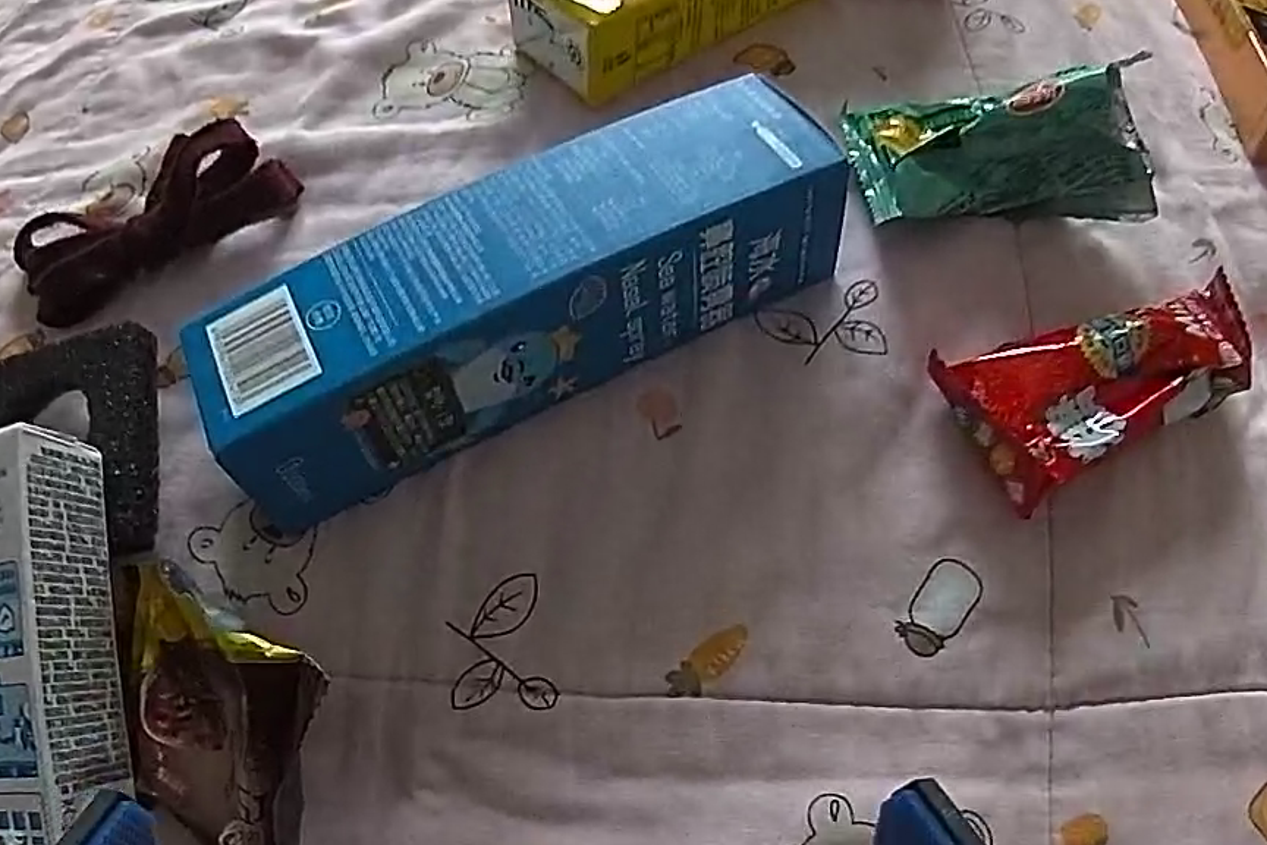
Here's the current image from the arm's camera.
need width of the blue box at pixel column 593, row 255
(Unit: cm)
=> 6.1 centimeters
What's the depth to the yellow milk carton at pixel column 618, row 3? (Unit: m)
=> 0.248 meters
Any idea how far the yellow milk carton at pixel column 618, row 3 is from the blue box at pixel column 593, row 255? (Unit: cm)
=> 11.4 centimeters
